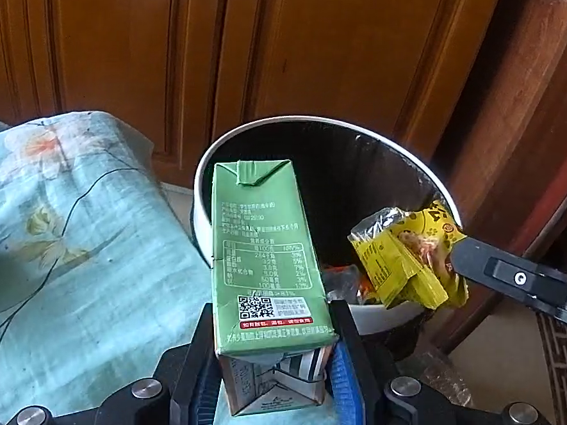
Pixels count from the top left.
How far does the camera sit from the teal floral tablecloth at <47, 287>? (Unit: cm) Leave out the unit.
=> 20.4
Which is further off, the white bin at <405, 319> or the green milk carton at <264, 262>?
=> white bin
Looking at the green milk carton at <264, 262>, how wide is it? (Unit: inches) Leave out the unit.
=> 1.2
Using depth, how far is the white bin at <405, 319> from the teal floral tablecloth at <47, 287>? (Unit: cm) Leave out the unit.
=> 21.9
